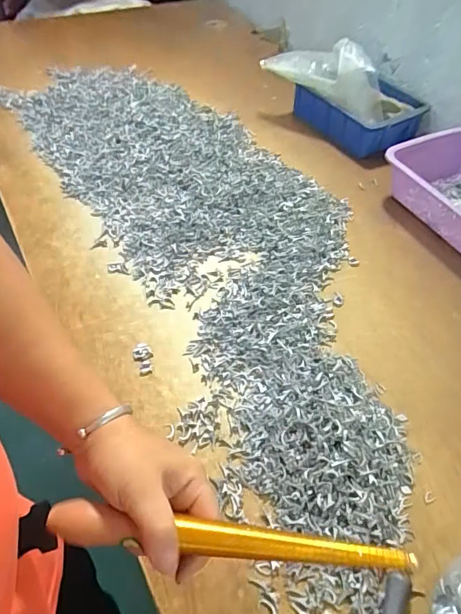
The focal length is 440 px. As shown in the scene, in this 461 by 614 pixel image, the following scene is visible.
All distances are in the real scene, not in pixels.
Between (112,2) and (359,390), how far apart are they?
1669 millimetres

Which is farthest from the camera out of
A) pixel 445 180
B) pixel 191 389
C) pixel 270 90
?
pixel 270 90

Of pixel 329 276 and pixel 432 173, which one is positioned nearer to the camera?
pixel 329 276

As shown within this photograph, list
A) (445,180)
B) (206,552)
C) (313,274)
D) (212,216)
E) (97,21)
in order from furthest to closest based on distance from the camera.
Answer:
1. (97,21)
2. (445,180)
3. (212,216)
4. (313,274)
5. (206,552)

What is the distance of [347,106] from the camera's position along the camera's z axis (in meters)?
0.878

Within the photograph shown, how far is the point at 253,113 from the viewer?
1.061 metres

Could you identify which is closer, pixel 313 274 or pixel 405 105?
pixel 313 274

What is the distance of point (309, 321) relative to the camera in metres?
0.610

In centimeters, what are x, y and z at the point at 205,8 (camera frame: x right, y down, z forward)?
(-8.3, -101.2, 153.9)

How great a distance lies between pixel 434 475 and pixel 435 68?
73.9 cm

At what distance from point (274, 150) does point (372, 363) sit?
1.670 feet

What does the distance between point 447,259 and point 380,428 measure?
0.349 metres

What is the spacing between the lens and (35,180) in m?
0.847

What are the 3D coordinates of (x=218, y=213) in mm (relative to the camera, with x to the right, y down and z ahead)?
(-20, -158, 749)

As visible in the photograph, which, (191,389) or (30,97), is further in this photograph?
(30,97)

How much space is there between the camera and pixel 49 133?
3.130 ft

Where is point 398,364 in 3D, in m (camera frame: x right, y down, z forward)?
(0.223, 0.076, 0.573)

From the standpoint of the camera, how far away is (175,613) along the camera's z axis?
1.289 feet

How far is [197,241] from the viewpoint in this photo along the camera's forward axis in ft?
2.335

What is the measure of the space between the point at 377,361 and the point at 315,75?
598 mm

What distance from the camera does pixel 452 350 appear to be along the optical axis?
0.582 meters

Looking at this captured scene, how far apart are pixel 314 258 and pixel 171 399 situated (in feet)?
1.031

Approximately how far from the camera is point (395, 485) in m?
0.465
